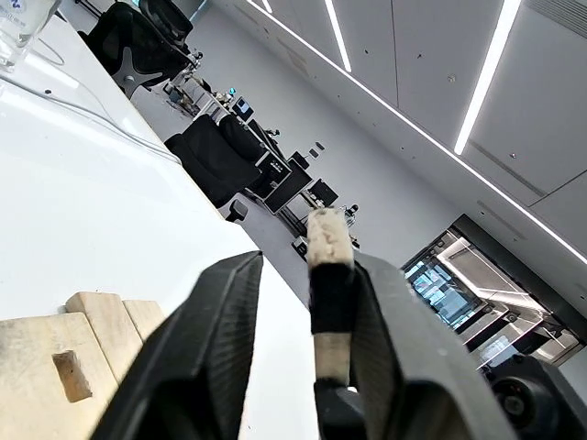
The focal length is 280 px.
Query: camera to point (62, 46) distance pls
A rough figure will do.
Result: ~75 centimeters
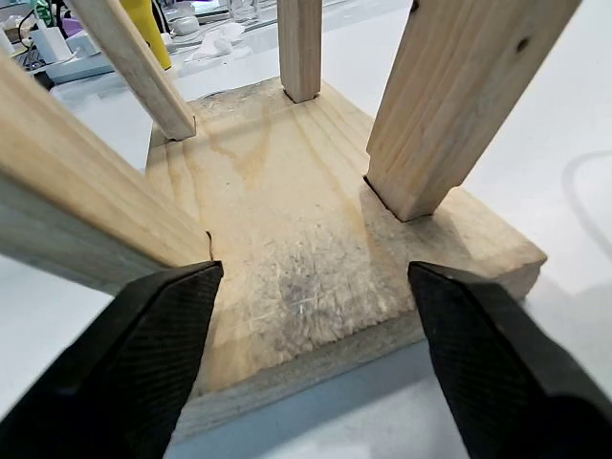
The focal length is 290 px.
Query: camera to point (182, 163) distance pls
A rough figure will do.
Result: ~20 centimeters
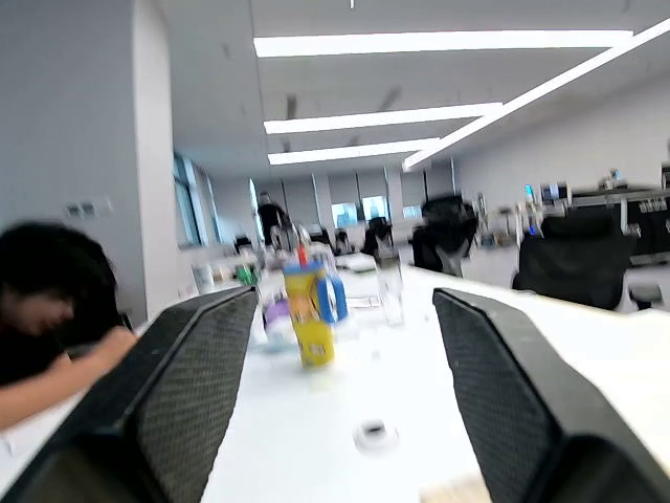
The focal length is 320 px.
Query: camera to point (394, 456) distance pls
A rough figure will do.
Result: ~36 centimeters
